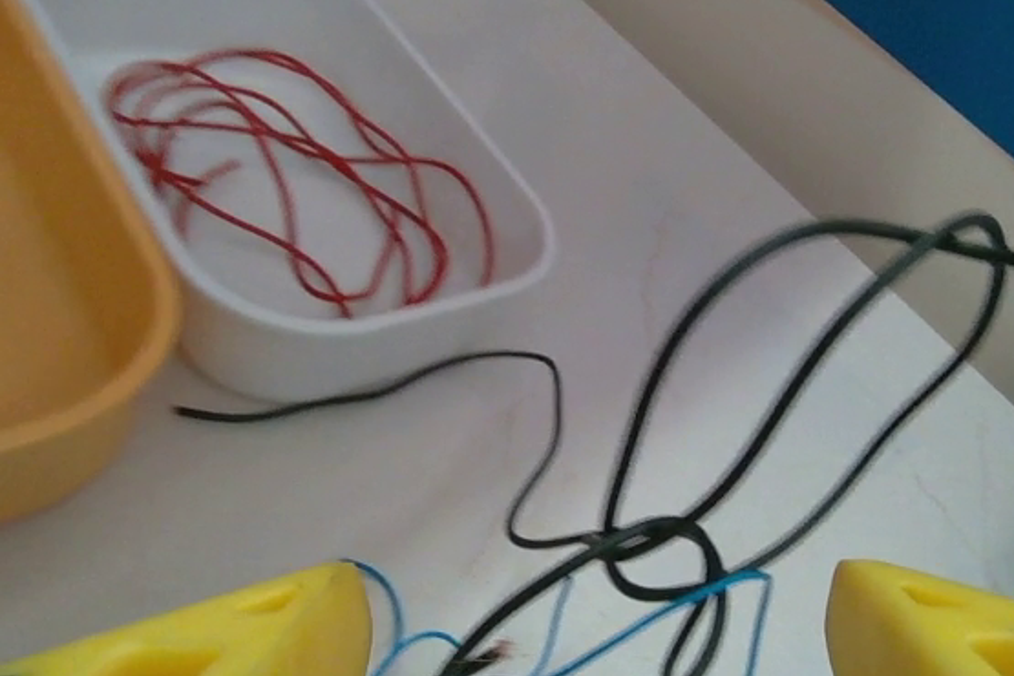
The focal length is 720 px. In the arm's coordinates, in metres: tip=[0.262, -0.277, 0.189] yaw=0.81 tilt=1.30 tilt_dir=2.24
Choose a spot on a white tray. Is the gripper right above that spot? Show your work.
White tray: at (349, 353)
Spot straight below the gripper: below the picture
Offset right in the picture ~ -0.037 m
Offset up in the picture ~ 0.137 m
Picture right, in the arm's axes = (cos(yaw), sin(yaw)) = (cos(0.81), sin(0.81)) = (0.689, 0.724)
Picture up, in the arm's axes = (-sin(yaw), cos(yaw)) = (-0.724, 0.689)
Move = offset right * picture right + offset up * picture up = -0.037 * (0.689, 0.724) + 0.137 * (-0.724, 0.689) = (-0.125, 0.068) m
Goal = tip + move = (0.262, -0.277) + (-0.125, 0.068) = (0.137, -0.209) m
Length of the move = sqrt((-0.125)**2 + 0.068**2) = 0.142 m
Lined up (within 0.02 m)? 0.142 >= 0.02, so no
